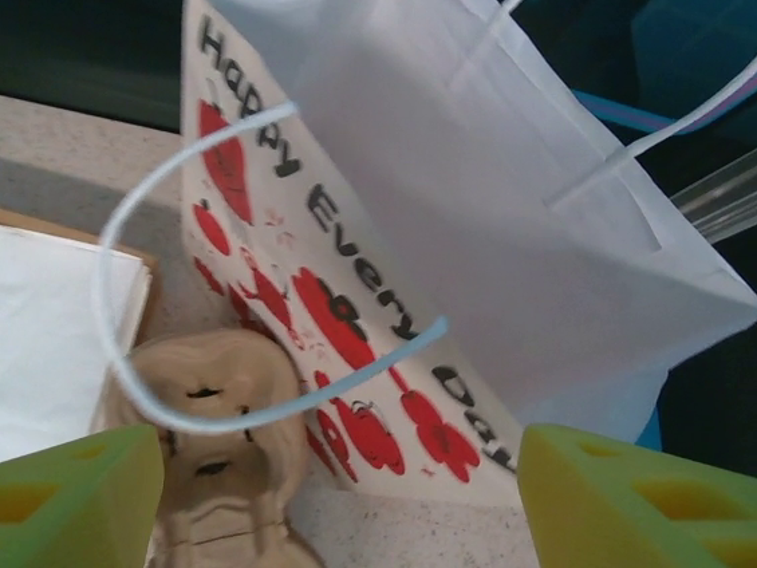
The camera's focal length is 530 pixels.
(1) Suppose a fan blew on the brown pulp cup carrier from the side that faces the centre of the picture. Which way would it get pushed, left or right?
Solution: Left.
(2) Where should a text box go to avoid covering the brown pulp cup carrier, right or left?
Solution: Right.
